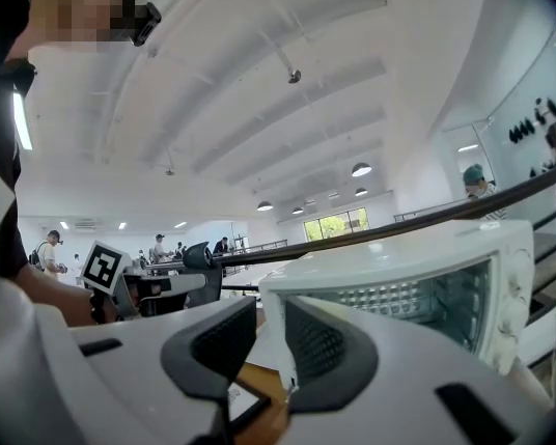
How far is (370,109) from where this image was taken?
3.116 m

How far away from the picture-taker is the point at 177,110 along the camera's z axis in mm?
2158

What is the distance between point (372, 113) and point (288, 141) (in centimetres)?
244.0

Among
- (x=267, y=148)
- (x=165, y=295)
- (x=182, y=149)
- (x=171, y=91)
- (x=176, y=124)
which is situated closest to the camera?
(x=165, y=295)

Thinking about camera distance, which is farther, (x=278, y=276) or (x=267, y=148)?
(x=267, y=148)

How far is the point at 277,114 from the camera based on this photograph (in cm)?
300.8

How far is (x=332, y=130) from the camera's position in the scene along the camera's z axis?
3.850 meters

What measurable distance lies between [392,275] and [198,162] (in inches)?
198.93

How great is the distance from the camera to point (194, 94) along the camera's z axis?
6.517ft

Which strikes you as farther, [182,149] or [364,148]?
[364,148]

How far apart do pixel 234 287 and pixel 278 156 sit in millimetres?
4326

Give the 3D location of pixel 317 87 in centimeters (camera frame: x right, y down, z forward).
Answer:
(82.2, -265.2, 245.8)

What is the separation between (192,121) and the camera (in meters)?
2.358

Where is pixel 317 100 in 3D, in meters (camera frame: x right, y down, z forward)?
(0.842, -2.486, 2.648)

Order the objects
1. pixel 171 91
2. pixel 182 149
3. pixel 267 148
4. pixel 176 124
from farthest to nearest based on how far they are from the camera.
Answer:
pixel 267 148
pixel 182 149
pixel 176 124
pixel 171 91

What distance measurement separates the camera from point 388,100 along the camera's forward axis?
2690 mm

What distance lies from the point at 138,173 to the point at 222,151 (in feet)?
7.905

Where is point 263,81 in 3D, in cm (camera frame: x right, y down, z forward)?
(-21.7, -246.7, 215.0)

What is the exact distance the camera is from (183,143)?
3.118 metres

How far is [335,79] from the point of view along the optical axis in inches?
89.26

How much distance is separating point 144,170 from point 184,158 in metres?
1.161

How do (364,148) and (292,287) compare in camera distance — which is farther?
(364,148)

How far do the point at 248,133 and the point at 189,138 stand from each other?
1.412 m
